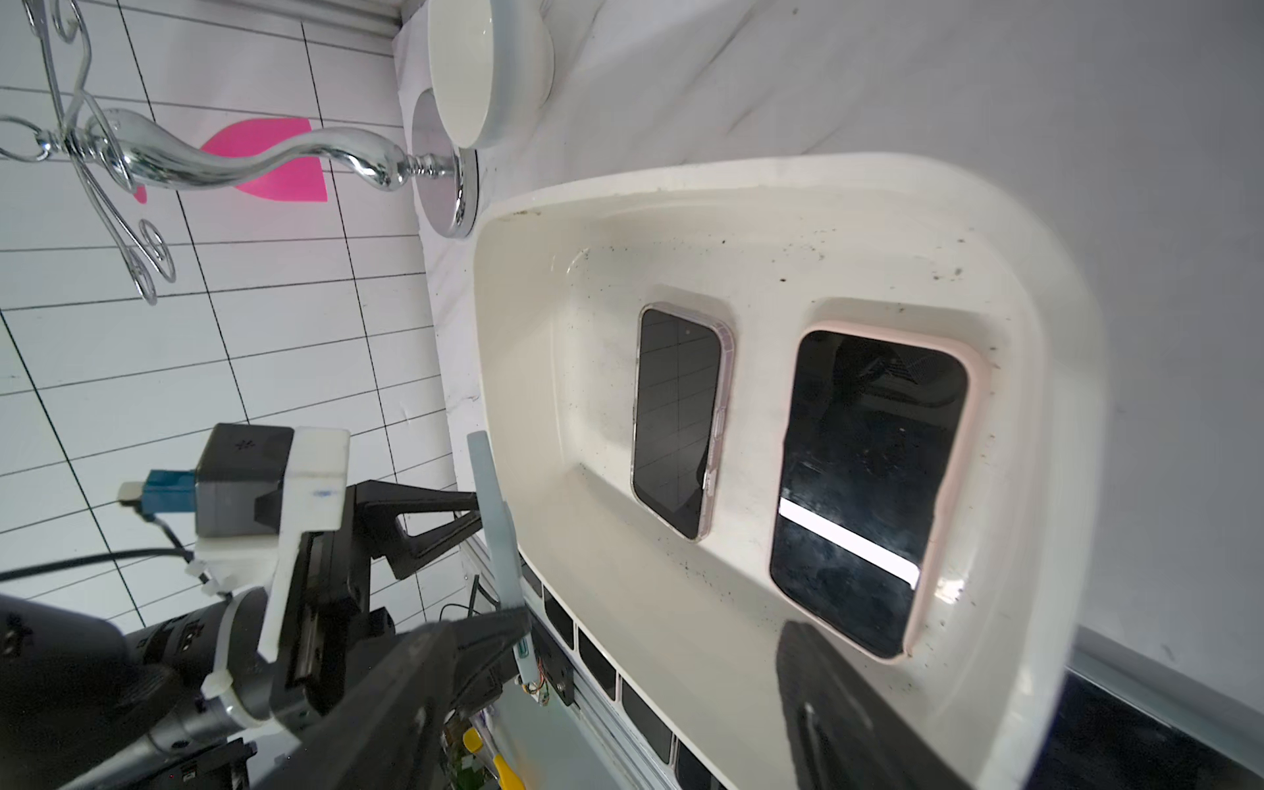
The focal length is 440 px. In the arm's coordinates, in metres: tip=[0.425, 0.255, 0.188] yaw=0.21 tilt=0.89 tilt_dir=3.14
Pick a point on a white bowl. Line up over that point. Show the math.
White bowl: at (488, 61)
Where the gripper would land: (900, 450)
Offset right in the picture ≈ -0.258 m
Offset up in the picture ≈ 0.187 m
Picture right, in the arm's axes = (cos(yaw), sin(yaw)) = (cos(0.21), sin(0.21)) = (0.978, 0.208)
Picture up, in the arm's axes = (-sin(yaw), cos(yaw)) = (-0.208, 0.978)
Move = offset right × picture right + offset up × picture up = -0.258 × (0.978, 0.208) + 0.187 × (-0.208, 0.978) = (-0.291, 0.129) m
New position = tip + move = (0.425, 0.255) + (-0.291, 0.129) = (0.134, 0.384) m
Distance to move = √((-0.291)² + 0.129²) = 0.318 m
Lined up before the move (within 0.02 m)? 0.318 ≥ 0.02, so no
